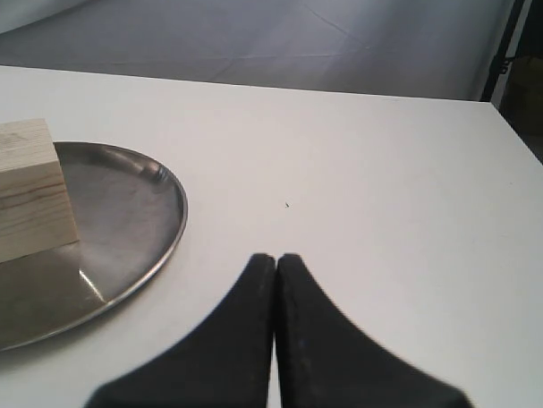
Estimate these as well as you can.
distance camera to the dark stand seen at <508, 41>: 40.8 inches
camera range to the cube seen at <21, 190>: 12.8 inches
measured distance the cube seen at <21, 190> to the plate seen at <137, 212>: 4.1 inches
